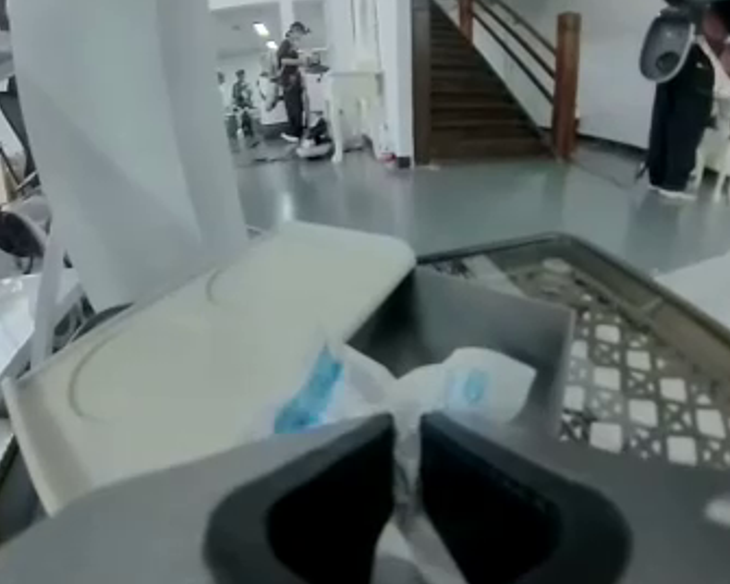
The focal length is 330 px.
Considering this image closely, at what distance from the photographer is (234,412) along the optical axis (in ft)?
0.443

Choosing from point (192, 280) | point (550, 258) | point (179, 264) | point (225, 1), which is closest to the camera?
point (192, 280)

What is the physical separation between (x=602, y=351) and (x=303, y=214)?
1692mm

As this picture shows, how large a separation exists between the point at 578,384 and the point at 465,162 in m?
2.635

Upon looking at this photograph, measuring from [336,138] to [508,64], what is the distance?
229.4 centimetres

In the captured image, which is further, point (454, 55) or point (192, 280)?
point (454, 55)

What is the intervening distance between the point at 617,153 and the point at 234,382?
13.102ft

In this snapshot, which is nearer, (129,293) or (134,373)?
(134,373)

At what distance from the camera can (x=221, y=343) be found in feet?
0.559

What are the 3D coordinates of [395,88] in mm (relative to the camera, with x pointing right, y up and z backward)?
(211, 1534, -2179)

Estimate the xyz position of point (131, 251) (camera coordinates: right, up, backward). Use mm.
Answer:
(-315, 48, -396)

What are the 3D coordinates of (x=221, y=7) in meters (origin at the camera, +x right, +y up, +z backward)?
(-2.293, 4.205, -3.717)

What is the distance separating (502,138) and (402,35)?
52.55 inches

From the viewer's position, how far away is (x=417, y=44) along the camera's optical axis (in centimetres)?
197.2

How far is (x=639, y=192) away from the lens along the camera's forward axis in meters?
1.717

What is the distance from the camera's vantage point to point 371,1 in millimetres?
2199

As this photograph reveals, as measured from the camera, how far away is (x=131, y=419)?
131mm

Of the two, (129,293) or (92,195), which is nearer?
(92,195)

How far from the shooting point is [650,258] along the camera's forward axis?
1.080 m

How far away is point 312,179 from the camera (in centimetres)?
238.5

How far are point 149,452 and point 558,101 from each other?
3322 millimetres

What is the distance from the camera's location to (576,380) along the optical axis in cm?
22.7

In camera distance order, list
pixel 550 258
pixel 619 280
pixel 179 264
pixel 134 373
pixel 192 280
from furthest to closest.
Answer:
pixel 179 264
pixel 550 258
pixel 619 280
pixel 192 280
pixel 134 373
